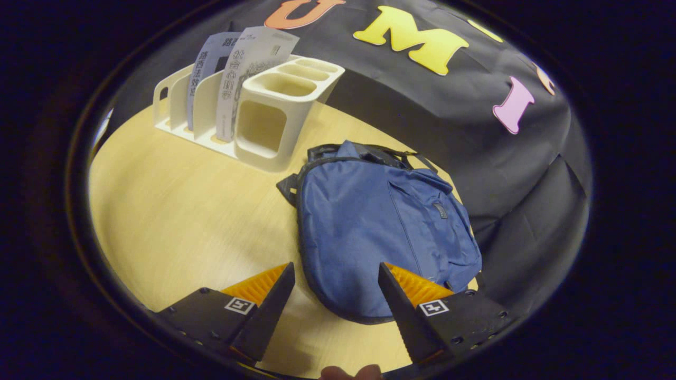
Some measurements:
Q: Which is farther out, the spot at (x=201, y=248) or the spot at (x=225, y=162)?
A: The spot at (x=225, y=162)
Q: Can you tell how far the spot at (x=415, y=300) is from the camera in millimetres?
A: 85 millimetres
Q: So is the spot at (x=423, y=205) further from the camera than 670 millimetres, would you say?
A: No
Q: How far off is the spot at (x=279, y=214) from whoever took this picture in millimetres?
A: 258 millimetres
Q: What distance separates the spot at (x=452, y=124) from the camera in millimetres?
A: 477 millimetres
Q: Along the viewing direction, how far away is the spot at (x=368, y=311) in millimetres?
A: 176 millimetres
